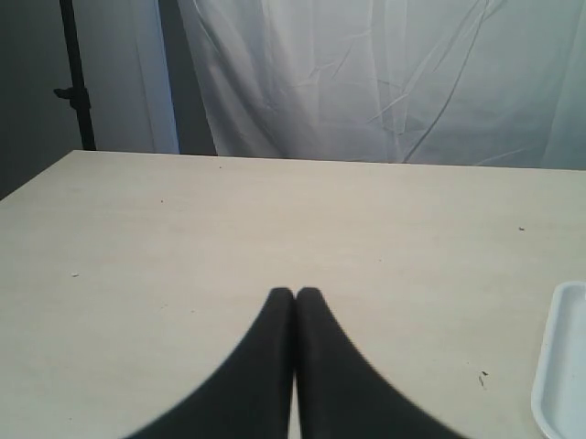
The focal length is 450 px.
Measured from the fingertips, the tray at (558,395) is 28 cm away.
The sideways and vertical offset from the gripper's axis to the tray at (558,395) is 18 cm to the right and 16 cm down.
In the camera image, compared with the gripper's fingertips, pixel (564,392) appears lower.
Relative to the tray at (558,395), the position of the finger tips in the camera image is higher.
